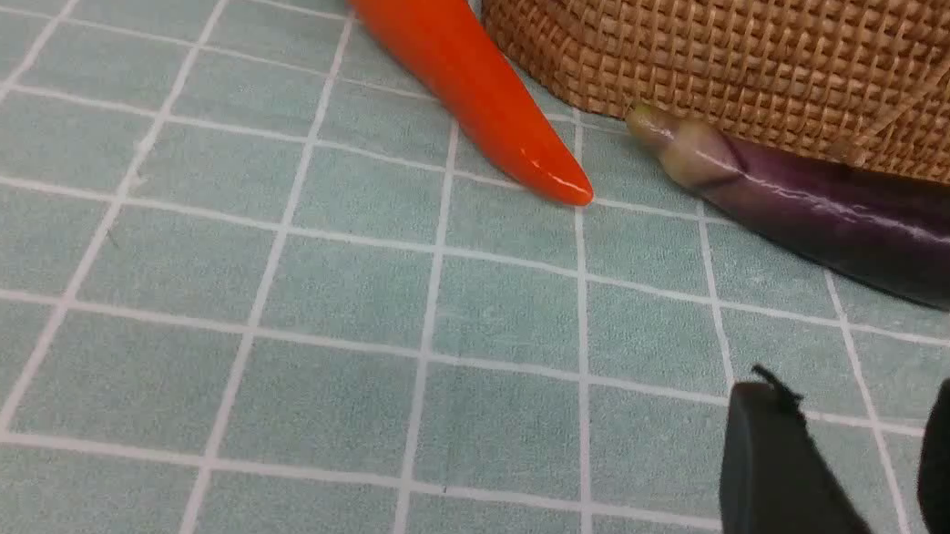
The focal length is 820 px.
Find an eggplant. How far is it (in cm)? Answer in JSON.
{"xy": [862, 228], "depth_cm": 29.5}
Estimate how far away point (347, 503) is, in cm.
21.1
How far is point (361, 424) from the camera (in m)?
0.227
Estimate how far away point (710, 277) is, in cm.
30.6
